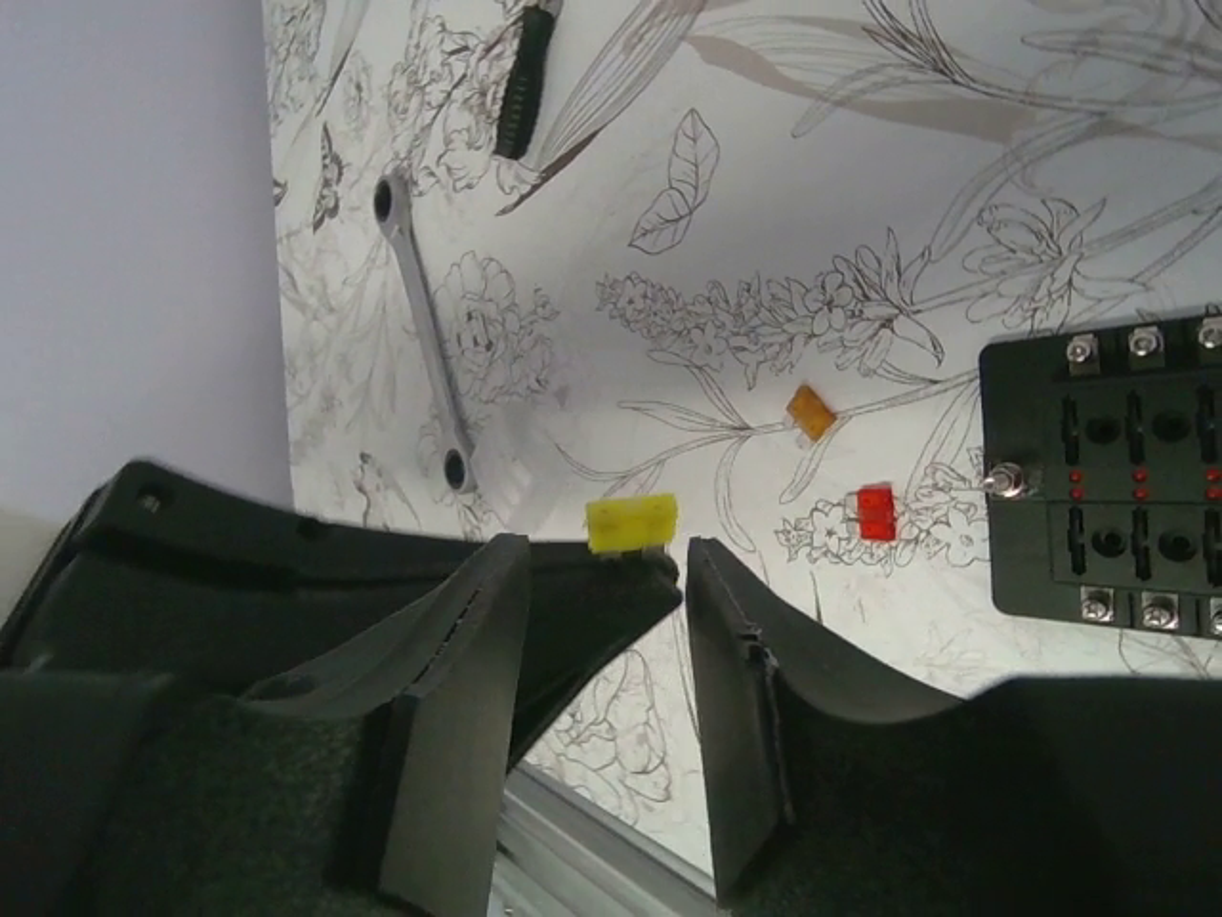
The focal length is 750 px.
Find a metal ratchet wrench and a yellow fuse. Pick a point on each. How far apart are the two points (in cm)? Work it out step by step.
Metal ratchet wrench: pixel (392, 195), depth ≈ 51.3 cm
Yellow fuse: pixel (634, 524), depth ≈ 16.1 cm
Offset across the image ≈ 25.2 cm
Depth offset = 51.3 - 16.1 = 35.2 cm
Distance = sqrt(offset across the image^2 + depth offset^2) = sqrt(25.2^2 + 35.2^2) = 43.3 cm
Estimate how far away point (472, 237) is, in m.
0.461
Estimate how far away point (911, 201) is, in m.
0.252
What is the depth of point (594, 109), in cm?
36.7
